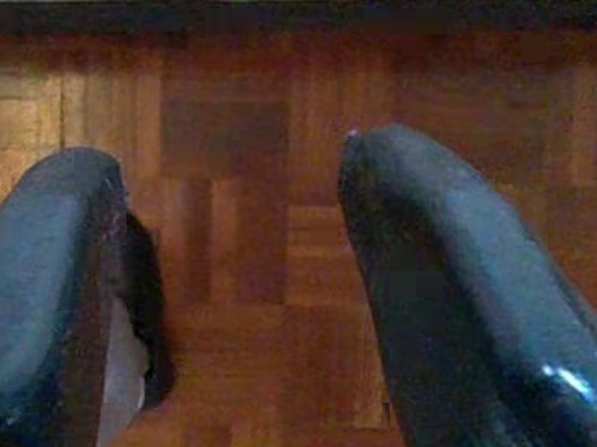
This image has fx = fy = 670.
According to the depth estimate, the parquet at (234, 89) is 66.5 cm from the camera.
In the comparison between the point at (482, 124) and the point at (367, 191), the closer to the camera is the point at (367, 191).
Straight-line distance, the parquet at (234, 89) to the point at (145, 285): 21.8 cm.
